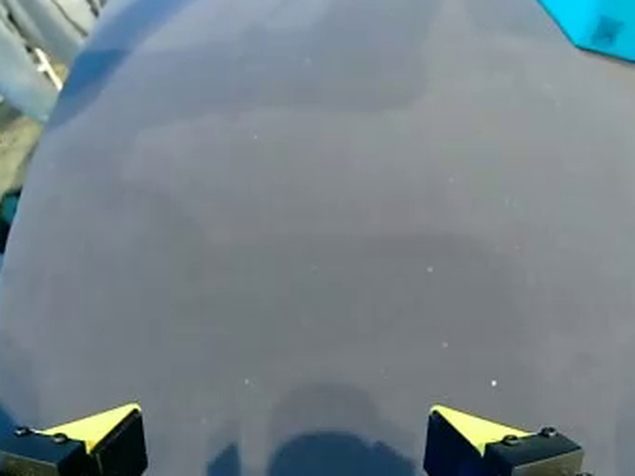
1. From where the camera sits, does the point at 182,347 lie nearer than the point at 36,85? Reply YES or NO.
YES.
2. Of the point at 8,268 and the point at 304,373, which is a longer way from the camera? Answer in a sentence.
The point at 8,268 lies farther out.
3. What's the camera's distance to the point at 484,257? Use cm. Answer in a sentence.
I'd say 26.6 cm.
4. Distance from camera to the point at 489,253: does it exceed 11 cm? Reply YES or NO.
YES.
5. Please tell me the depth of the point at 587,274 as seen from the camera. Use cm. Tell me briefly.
About 25.6 cm.
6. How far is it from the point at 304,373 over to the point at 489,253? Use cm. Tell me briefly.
Straight line: 15.5 cm.
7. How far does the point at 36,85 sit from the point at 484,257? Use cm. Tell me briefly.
approx 129.3 cm
